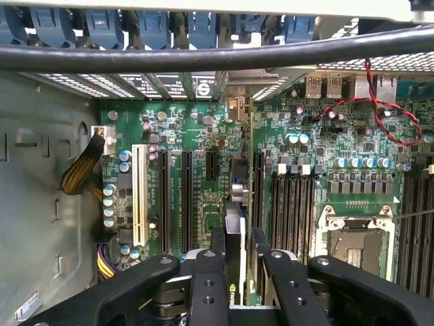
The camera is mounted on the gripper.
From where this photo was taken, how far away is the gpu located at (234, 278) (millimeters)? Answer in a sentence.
The camera is separated from the gpu located at (234, 278) by 142 mm.
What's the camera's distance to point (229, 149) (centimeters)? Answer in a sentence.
The camera sees point (229, 149) at a depth of 23.7 cm.
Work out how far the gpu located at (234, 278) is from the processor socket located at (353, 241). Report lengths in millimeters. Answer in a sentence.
Measured in 3D, the distance from the gpu located at (234, 278) to the processor socket located at (353, 241) is 158 mm.
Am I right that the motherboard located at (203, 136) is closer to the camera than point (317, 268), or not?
No
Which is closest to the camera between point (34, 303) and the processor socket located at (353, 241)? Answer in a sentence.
For point (34, 303) versus the processor socket located at (353, 241), closer to the camera is point (34, 303).
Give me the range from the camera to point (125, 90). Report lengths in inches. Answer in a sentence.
The distance from the camera to point (125, 90) is 7.3 in.
